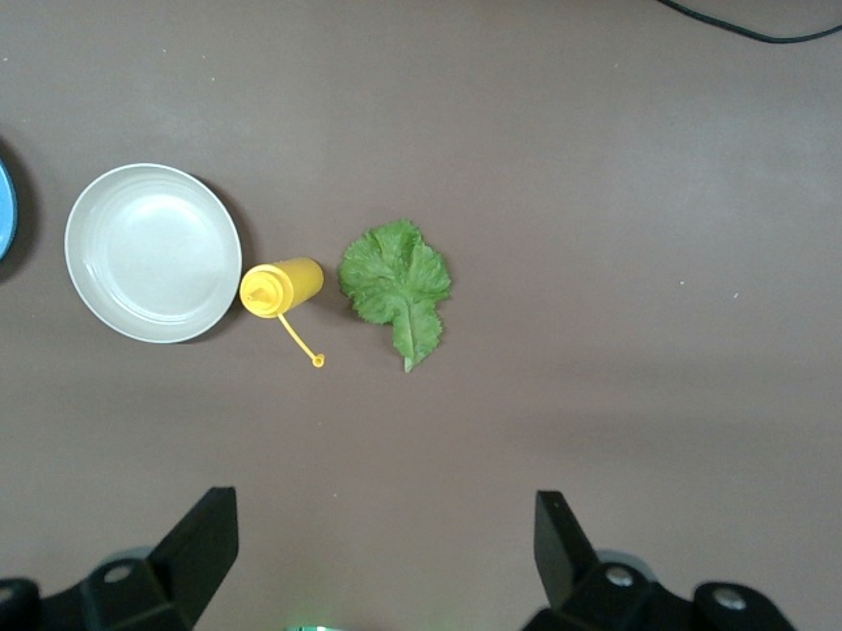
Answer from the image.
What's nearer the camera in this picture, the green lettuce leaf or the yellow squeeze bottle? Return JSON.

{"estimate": "yellow squeeze bottle"}

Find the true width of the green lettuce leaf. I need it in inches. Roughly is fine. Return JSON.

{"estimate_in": 5}

